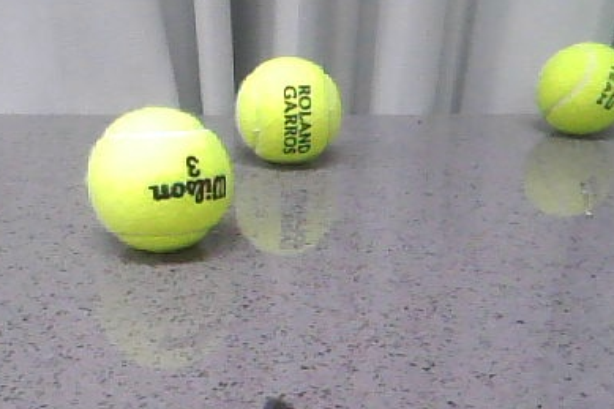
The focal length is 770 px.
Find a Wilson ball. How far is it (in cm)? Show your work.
Location: (161, 180)
Edges: (87, 180), (232, 180)
Size in pixels = 232 - 87 = 145 px
Actual size ≈ 6.7 cm
Distance = focal length * actual size / size in pixels = 770 * 6.7 / 145 = 35.6 cm
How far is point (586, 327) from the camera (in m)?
0.316
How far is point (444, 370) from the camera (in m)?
0.285
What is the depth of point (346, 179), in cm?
48.8
